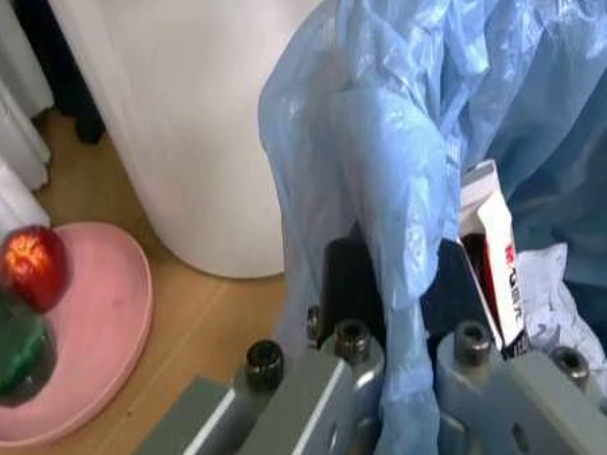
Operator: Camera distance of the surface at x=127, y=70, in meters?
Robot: Approximately 0.393 m.
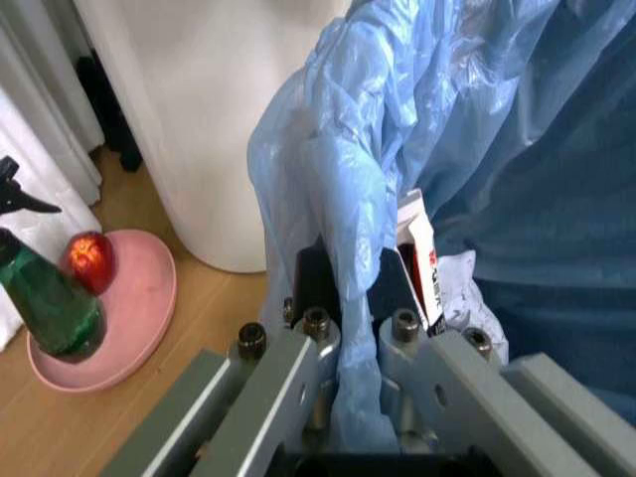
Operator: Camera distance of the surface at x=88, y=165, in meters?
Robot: Approximately 0.599 m.
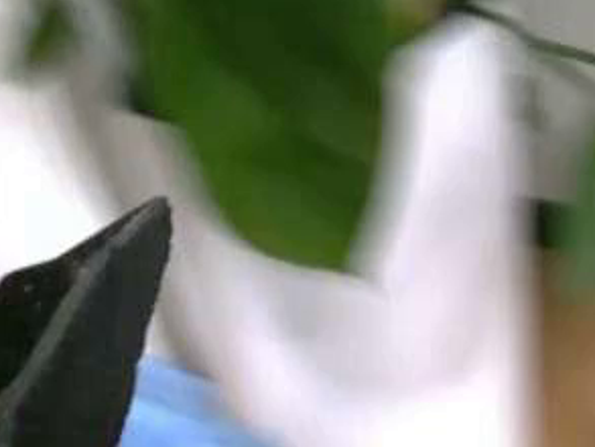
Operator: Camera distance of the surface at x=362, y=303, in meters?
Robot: Approximately 0.530 m.
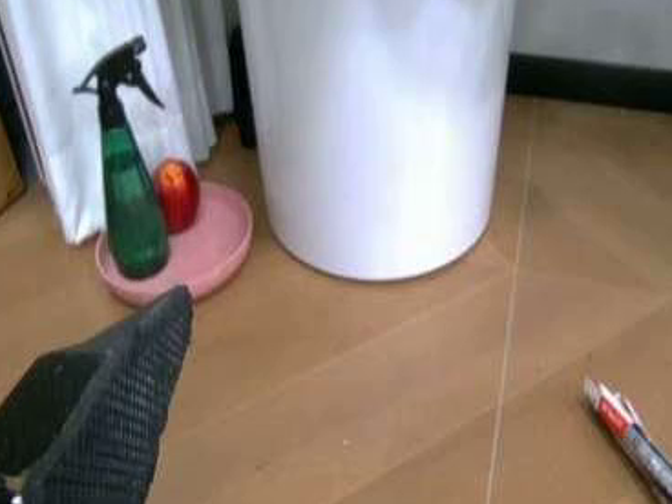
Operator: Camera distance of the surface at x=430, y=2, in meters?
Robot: Approximately 0.638 m.
